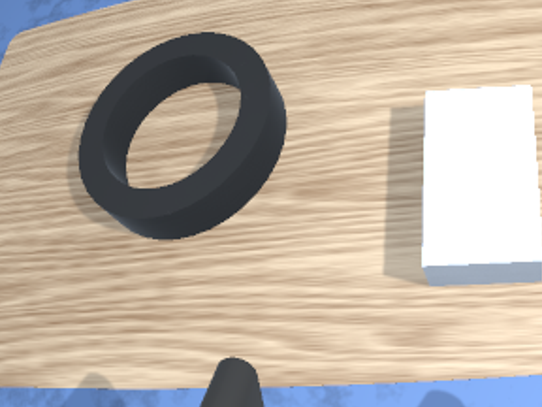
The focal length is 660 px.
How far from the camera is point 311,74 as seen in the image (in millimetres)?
335

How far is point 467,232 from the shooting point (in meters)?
0.242

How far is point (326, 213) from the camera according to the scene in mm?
295

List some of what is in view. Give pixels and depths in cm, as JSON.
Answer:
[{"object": "block", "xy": [480, 187], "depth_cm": 24.9}]

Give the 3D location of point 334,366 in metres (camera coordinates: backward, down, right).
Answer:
(-0.262, 0.065, 0.024)

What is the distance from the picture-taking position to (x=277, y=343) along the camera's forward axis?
0.276 metres

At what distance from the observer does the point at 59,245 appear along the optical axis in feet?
1.132

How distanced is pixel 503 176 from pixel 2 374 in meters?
0.263

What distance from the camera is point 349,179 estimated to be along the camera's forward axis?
0.299 metres

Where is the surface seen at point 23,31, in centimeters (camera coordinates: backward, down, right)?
(-45.1, -12.2, -18.3)

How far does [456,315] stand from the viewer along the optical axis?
253 mm

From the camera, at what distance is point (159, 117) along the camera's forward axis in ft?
1.178
